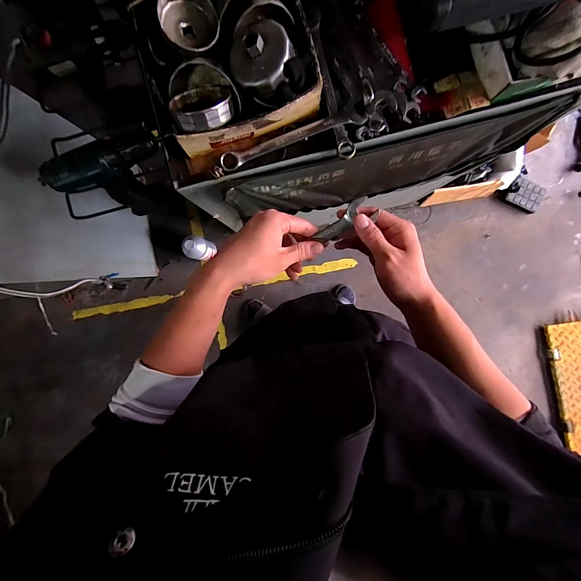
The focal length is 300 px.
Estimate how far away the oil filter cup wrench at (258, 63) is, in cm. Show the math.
Opposite edges: (264, 18), (264, 98)
Actual size across the line of sight ≈ 9.4 cm
Size in pixels = 98 - 18 = 80 px
Distance = focal length * actual size / size in pixels = 300 * 9.4 / 80 = 35.2 cm
